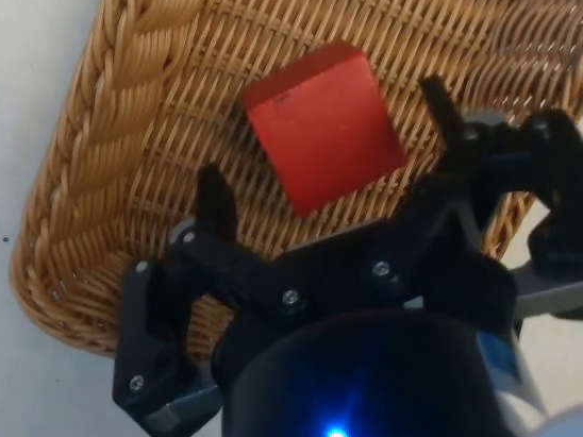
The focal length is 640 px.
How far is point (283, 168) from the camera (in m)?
0.26
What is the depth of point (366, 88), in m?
0.25
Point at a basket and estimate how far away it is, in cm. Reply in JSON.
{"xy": [87, 164], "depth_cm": 26.8}
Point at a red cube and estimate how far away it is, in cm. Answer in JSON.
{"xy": [325, 123], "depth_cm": 25.5}
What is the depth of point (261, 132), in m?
0.26
